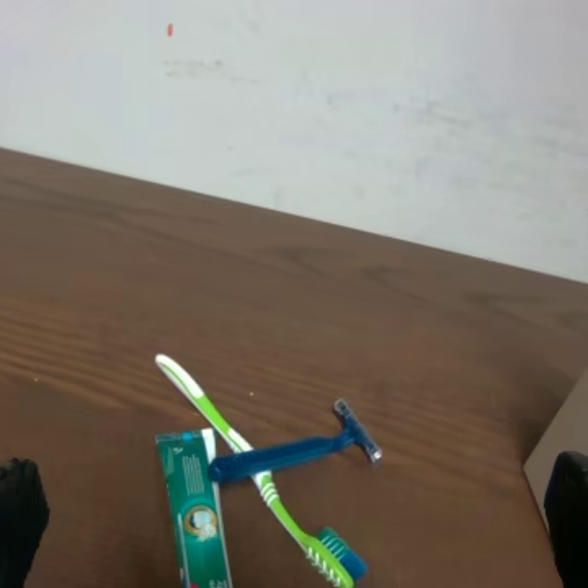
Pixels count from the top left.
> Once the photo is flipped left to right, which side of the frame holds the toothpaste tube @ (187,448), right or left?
right
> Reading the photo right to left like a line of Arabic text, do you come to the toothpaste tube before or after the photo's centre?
after
